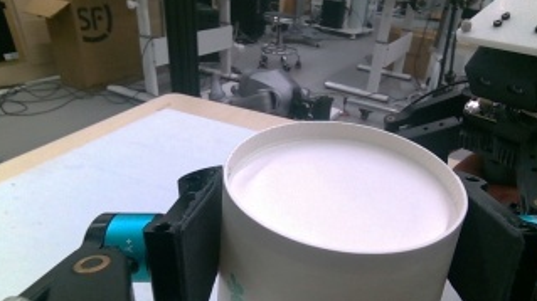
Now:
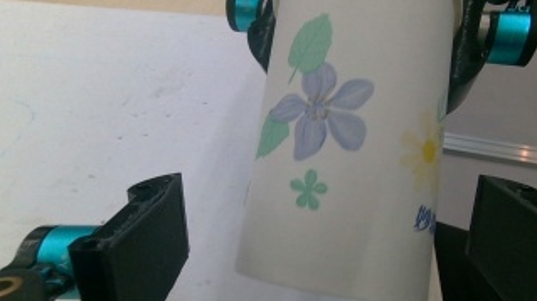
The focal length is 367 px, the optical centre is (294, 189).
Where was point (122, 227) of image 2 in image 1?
on the gripper
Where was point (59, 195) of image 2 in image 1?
hidden
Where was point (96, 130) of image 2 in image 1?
hidden
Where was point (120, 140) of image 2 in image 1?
hidden
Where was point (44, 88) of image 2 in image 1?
hidden
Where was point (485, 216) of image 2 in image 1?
on the gripper
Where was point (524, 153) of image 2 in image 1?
out of view
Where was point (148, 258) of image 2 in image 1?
on the gripper
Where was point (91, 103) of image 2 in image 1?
hidden
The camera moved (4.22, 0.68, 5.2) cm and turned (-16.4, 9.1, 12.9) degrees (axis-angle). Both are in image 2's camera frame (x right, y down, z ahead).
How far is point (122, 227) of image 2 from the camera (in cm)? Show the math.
Match in image 1: it moves with the camera, so can't triangulate
Depth by eye ~ 7.5 cm
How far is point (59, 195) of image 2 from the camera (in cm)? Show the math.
Match in image 1: hidden, so can't triangulate
Depth by eye ~ 24.7 cm
